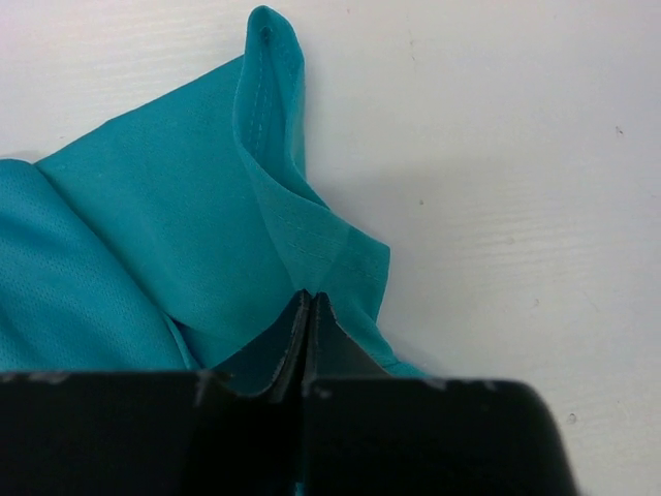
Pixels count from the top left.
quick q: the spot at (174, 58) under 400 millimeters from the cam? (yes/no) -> Yes.
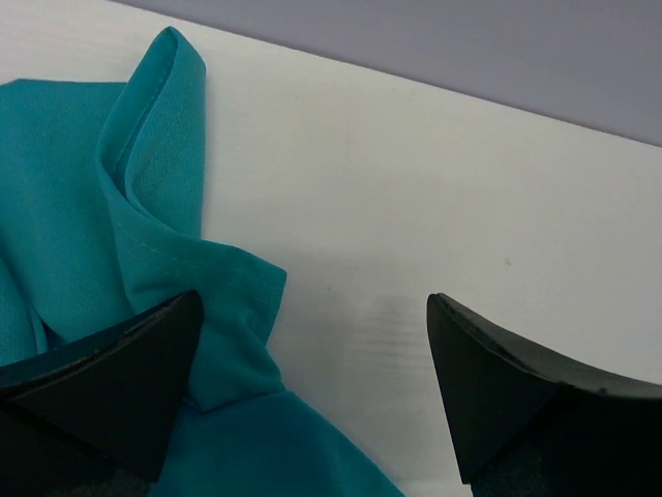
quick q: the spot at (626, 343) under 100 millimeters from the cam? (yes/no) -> No.
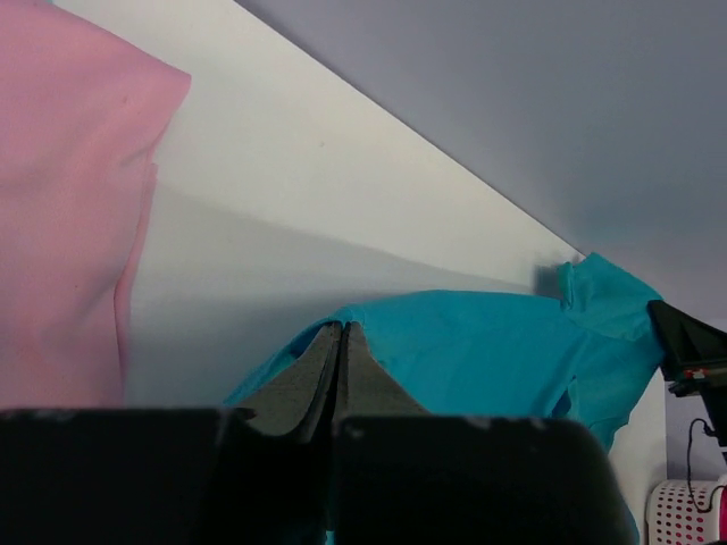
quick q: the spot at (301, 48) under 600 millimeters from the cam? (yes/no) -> Yes.
